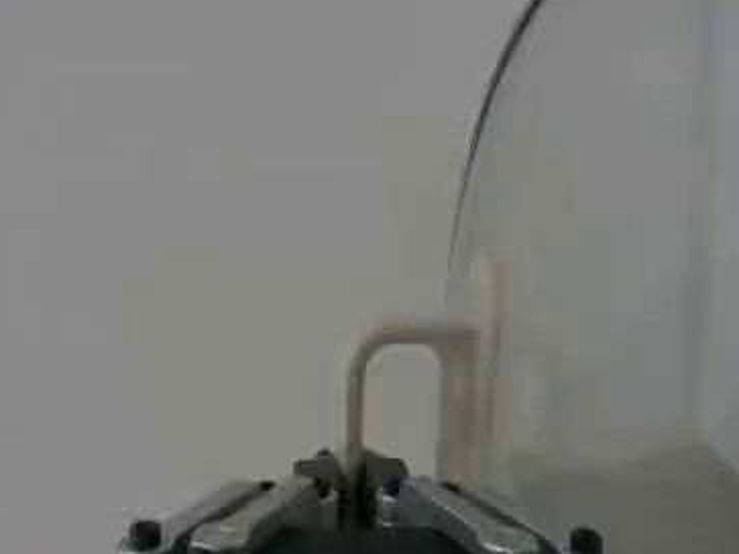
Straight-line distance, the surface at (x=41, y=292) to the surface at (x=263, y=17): 31.8 cm.
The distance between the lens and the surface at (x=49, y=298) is 60.1 cm.
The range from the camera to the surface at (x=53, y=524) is 63.8 cm.
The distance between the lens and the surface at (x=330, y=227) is 60.2 cm.
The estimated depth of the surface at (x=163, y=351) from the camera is 62.1 cm.
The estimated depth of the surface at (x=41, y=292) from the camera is 59.9 cm.
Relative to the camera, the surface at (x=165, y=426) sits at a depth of 62.8 cm.
